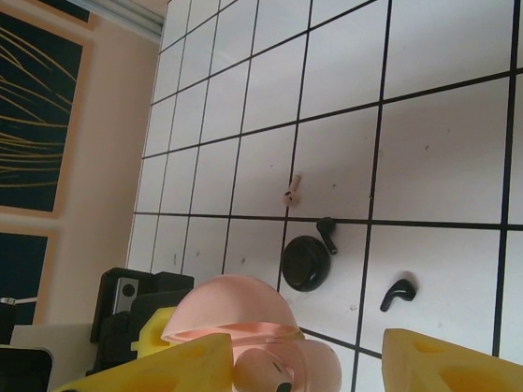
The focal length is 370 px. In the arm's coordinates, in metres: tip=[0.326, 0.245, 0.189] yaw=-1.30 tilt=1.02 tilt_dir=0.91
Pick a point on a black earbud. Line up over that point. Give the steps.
Black earbud: pixel (399, 293)
Going straight down, the gripper lands at: (521, 331)
Gap right in the image ≈ -0.072 m
Gap up in the image ≈ 0.026 m
Image right, in the arm's axes = (cos(yaw), sin(yaw)) = (cos(-1.30), sin(-1.30)) = (0.267, -0.964)
Image up, in the arm's axes = (-sin(yaw), cos(yaw)) = (0.964, 0.267)
Move = gap right * image right + gap up * image up = -0.072 * (0.267, -0.964) + 0.026 * (0.964, 0.267) = (0.006, 0.076) m
Target = tip + move = (0.326, 0.245) + (0.006, 0.076) = (0.332, 0.321) m
Distance to move = sqrt(0.006^2 + 0.076^2) = 0.076 m
Lined up before the move (within 0.02 m)? 0.076 >= 0.02, so no
